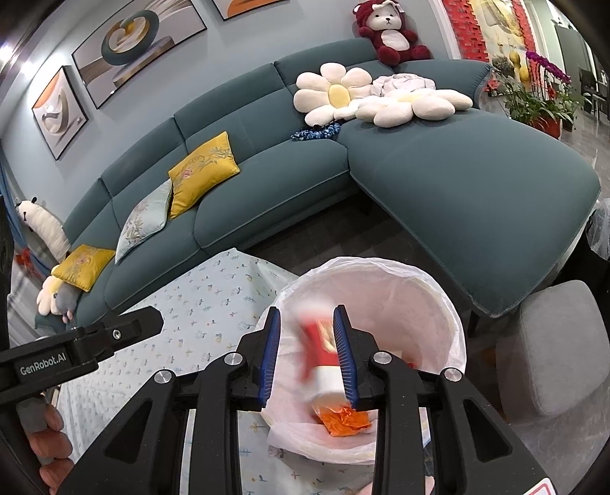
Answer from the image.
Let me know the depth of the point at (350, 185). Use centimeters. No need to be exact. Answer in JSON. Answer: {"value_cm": 92}
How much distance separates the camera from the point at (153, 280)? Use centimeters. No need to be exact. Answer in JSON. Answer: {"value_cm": 90}
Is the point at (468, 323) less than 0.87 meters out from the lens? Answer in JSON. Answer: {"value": true}
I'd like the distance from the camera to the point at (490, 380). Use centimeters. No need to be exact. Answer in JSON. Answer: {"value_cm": 44}
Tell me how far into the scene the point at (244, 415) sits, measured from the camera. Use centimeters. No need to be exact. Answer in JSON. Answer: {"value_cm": 24}
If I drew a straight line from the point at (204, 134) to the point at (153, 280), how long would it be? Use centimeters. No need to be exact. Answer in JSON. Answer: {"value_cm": 89}
